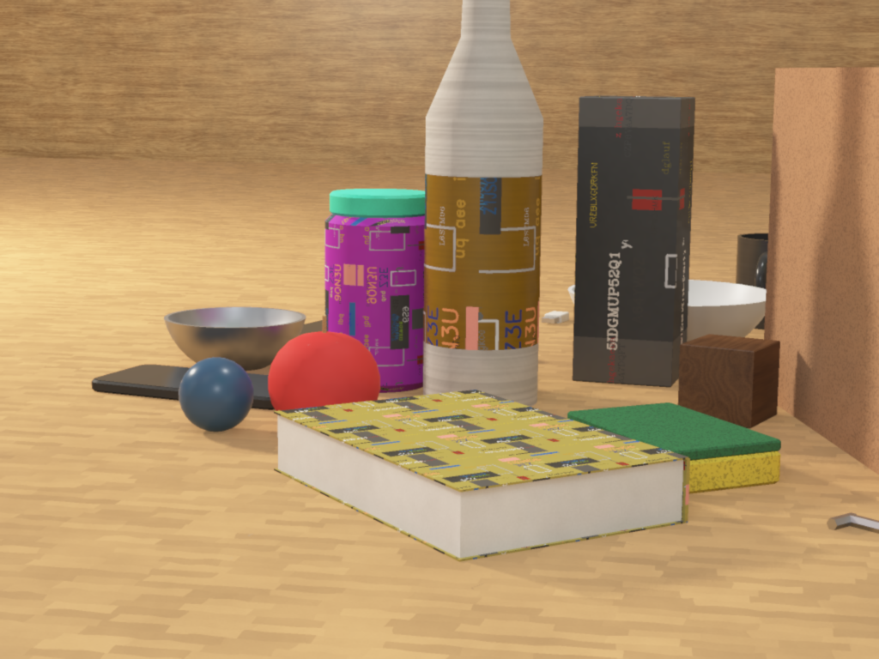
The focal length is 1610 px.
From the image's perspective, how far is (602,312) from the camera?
3.700 feet

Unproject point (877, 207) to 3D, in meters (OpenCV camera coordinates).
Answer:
(0.239, -0.067, 0.881)

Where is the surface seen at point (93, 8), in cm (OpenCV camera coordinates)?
(-83.2, -77.3, 387.7)

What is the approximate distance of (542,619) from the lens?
641 mm

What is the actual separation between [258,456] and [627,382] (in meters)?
0.324

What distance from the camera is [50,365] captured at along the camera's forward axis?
117.8cm

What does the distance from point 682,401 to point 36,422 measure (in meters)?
0.401

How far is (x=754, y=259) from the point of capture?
1.382m

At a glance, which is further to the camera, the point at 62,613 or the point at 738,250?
the point at 738,250

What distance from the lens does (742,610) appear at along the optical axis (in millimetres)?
654

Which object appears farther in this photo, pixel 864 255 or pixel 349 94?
pixel 349 94

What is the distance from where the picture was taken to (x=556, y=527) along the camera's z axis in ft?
2.439

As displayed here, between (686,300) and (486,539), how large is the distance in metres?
0.485

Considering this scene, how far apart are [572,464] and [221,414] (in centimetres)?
26.9

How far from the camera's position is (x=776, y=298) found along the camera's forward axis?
41.98 inches

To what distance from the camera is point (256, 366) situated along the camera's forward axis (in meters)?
1.163
